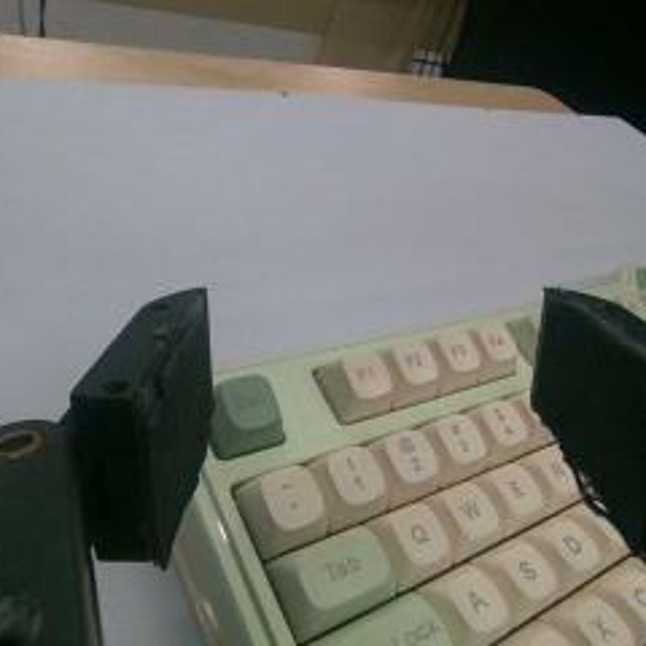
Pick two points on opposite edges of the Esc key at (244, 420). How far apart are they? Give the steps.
Physical span ≈ 1.9 cm
Edges: (233, 377), (252, 451)
Span in the image = √((252 - 233)² + (451 - 377)²) = 76 px
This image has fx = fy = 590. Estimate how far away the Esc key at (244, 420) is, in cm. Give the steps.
Distance from the camera = focal length · physical span / span in the image = 590 · 1.9 / 76 = 14.8 cm
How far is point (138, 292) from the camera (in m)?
0.214
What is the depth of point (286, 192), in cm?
29.5
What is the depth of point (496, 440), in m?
0.167
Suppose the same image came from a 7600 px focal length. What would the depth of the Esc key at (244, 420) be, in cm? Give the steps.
Distance from the camera = focal length · physical span / span in the image = 7600 · 1.9 / 76 = 190.0 cm
